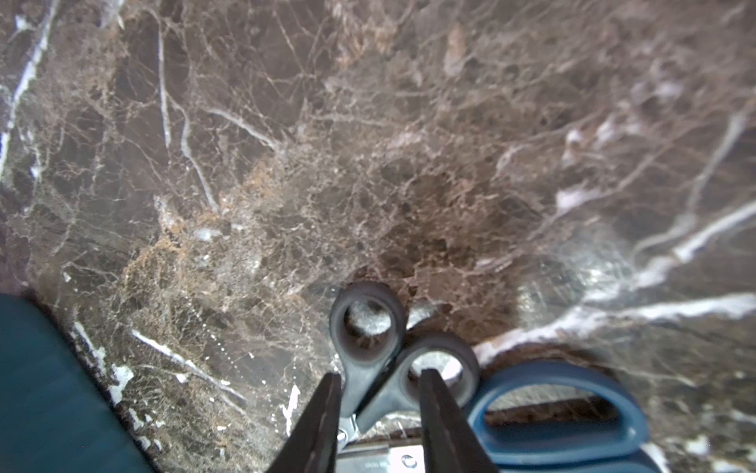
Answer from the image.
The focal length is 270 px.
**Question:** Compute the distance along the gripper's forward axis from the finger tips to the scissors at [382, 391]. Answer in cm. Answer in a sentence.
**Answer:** The forward distance from the fingertips along the approach axis to the scissors at [382, 391] is 1.0 cm.

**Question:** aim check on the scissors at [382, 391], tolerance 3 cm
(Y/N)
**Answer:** Y

